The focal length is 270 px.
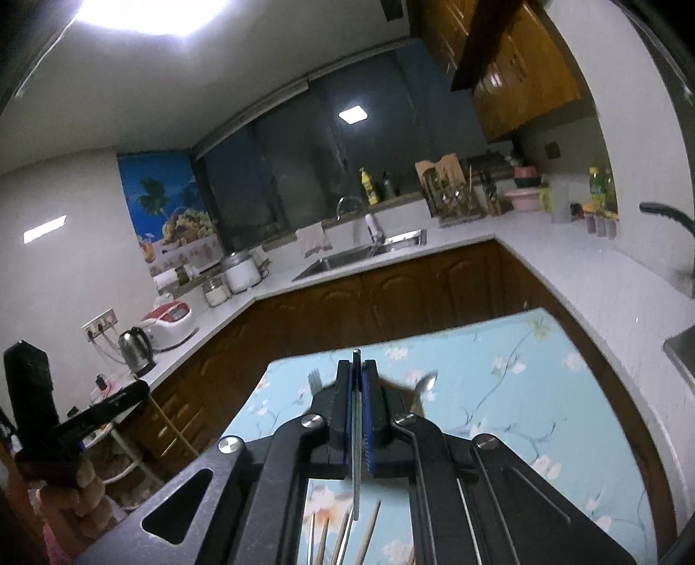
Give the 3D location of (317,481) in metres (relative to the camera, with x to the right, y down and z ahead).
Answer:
(-0.058, 0.296, 0.357)

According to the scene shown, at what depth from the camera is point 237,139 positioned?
1.935 meters

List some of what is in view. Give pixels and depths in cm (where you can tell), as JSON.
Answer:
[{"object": "thin metal chopstick", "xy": [356, 483]}, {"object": "kettle", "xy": [137, 348], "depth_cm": 94.4}, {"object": "table", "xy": [543, 391], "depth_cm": 34.4}]

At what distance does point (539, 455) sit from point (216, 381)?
4.478ft

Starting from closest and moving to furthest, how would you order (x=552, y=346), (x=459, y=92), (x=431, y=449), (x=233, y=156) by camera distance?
(x=431, y=449), (x=552, y=346), (x=459, y=92), (x=233, y=156)

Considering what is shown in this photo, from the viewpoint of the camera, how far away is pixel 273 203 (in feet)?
6.891

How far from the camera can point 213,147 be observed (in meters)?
1.970

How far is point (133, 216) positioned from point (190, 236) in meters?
0.596

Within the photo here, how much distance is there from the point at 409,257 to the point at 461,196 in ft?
1.825

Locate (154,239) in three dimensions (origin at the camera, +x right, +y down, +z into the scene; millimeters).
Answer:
(-1509, -448, 1588)

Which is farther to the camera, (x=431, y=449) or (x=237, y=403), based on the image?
(x=237, y=403)

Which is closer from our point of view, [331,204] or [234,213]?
[331,204]

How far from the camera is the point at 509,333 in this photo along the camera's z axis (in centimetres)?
51.9

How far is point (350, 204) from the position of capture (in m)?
1.880

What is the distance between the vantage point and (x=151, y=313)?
1.152 metres

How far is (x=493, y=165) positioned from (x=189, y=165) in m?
2.603

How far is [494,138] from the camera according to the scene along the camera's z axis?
1.234 meters

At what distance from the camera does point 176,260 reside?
1780 millimetres
